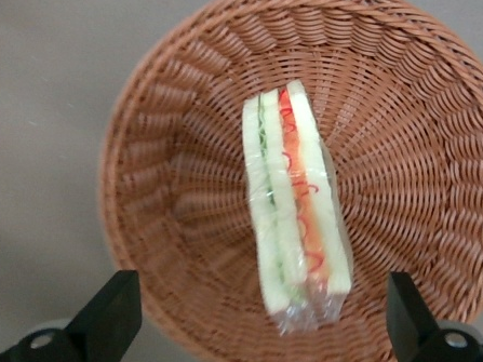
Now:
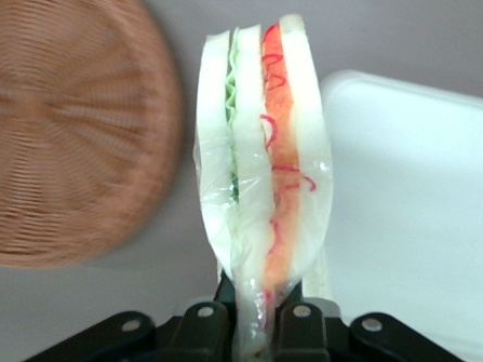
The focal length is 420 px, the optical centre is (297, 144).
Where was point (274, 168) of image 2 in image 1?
moved
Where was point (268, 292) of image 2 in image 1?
moved
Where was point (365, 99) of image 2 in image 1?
out of view
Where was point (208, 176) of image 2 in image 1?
moved
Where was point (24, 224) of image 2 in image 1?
[250, 320]
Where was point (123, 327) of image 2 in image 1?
on the gripper
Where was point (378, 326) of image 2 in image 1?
on the gripper
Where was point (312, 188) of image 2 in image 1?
moved
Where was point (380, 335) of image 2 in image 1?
on the gripper
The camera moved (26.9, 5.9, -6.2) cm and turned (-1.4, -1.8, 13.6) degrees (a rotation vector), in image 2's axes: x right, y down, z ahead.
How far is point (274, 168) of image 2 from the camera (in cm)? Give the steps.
In image 1: it moved, so can't triangulate
Depth by eye ≈ 14.0 cm
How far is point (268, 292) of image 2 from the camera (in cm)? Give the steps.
In image 1: it moved, so can't triangulate
Depth by eye ≈ 12.5 cm
